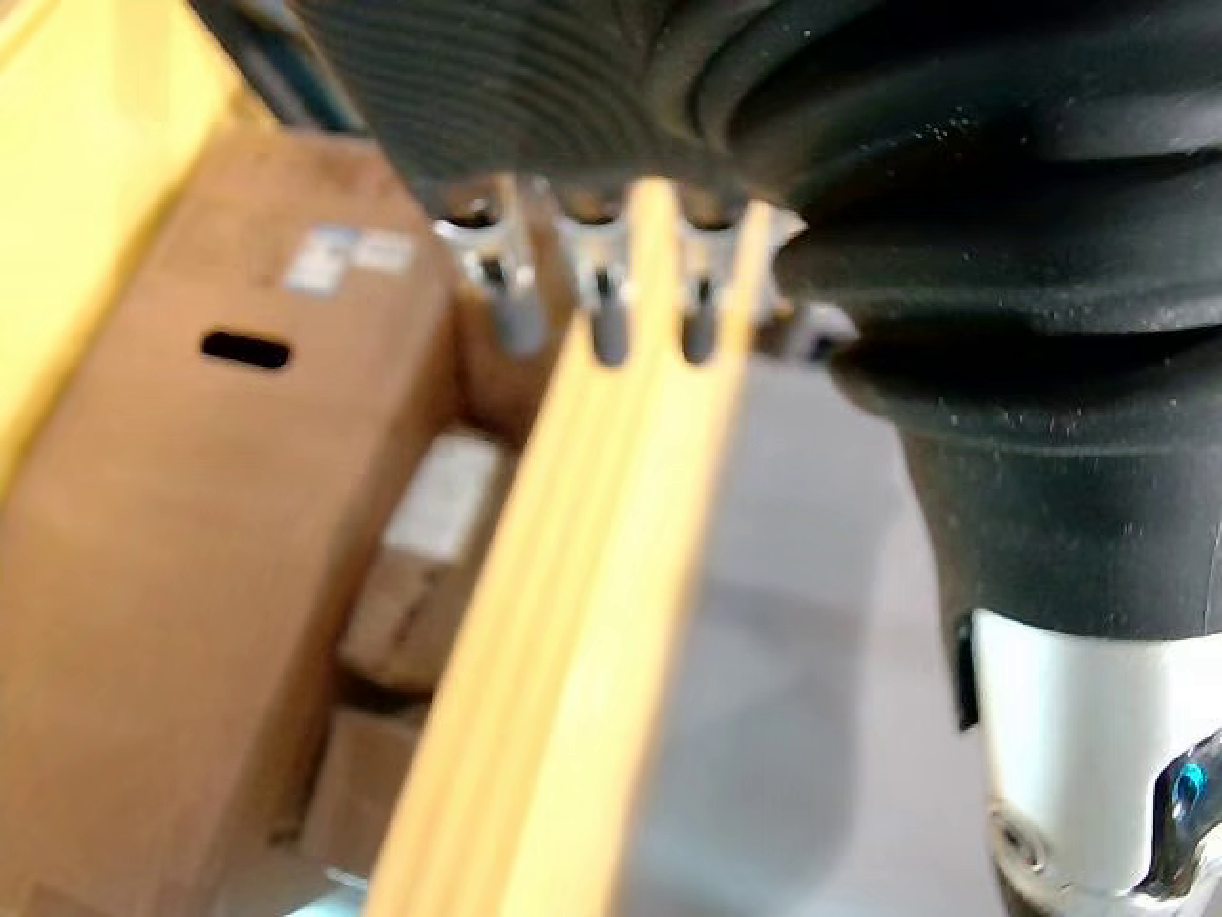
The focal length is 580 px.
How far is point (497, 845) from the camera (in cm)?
20.6
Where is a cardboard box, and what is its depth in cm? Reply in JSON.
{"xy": [159, 725], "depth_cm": 38.8}
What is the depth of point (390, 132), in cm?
8.1
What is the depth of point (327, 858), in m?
0.42
